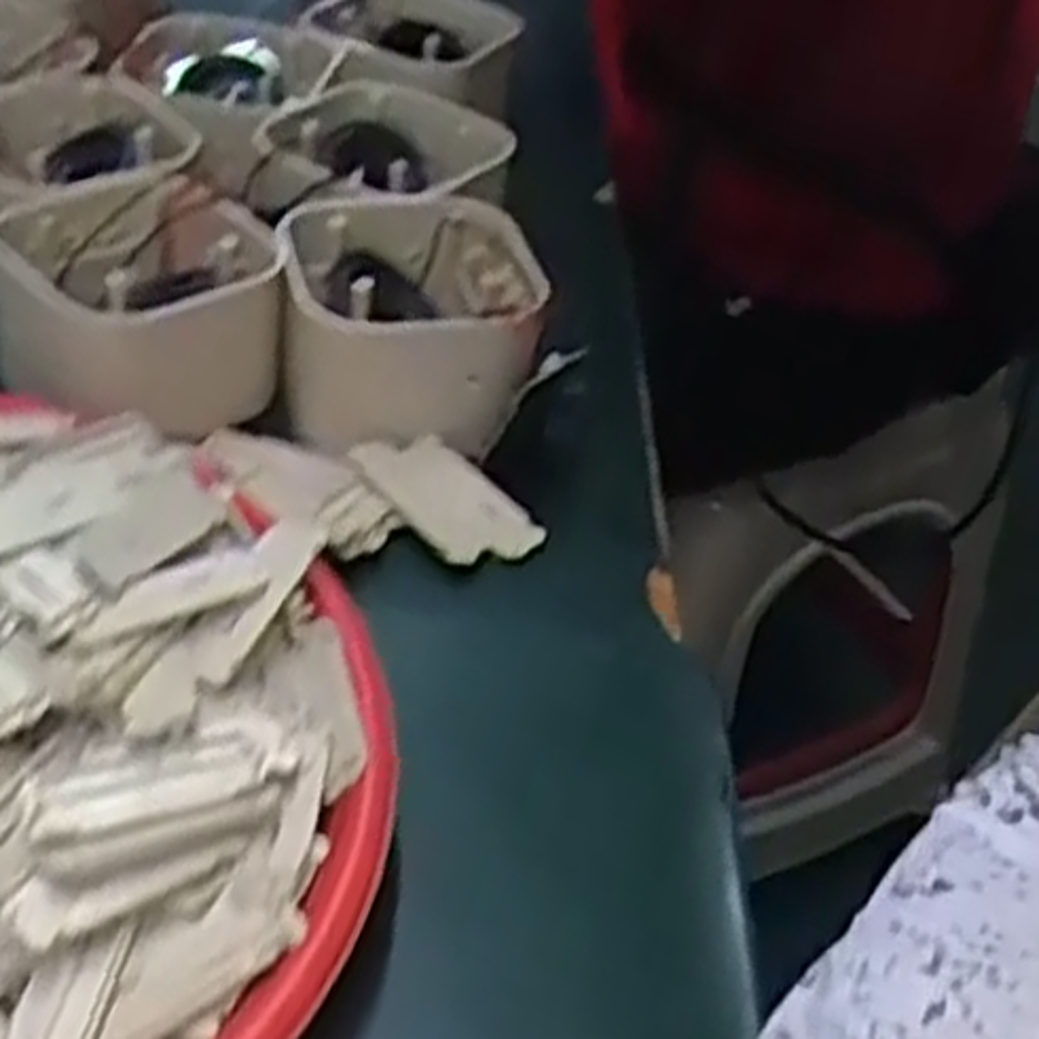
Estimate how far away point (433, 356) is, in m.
0.54
